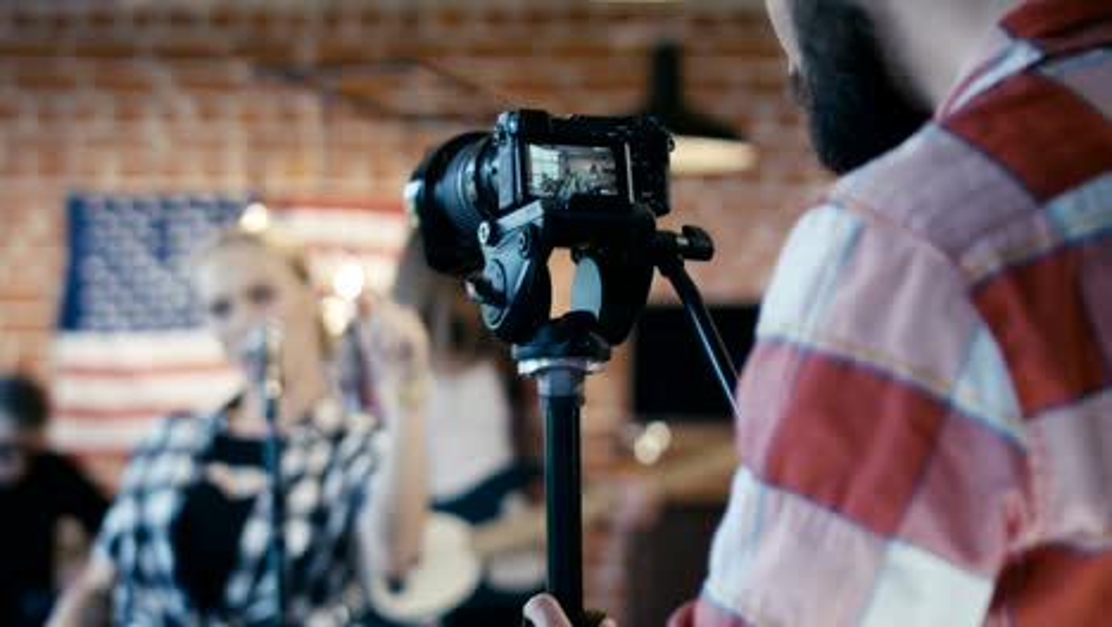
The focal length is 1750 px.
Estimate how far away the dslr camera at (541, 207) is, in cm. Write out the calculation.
Edges: (406, 202), (670, 202)
True span parallel to the image plane ≈ 14.9 cm
Span in pixels = 670 − 406 = 264 px
Distance from the camera = focal length × true span / span in pixels = 1750 × 14.9 / 264 = 98.8 cm
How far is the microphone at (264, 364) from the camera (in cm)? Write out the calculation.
Edges: (265, 320), (264, 399)
True span parallel to the image plane ≈ 10.1 cm
Span in pixels = √((265 − 264)² + (399 − 320)²) = 79 px
Distance from the camera = focal length × true span / span in pixels = 1750 × 10.1 / 79 = 223.7 cm
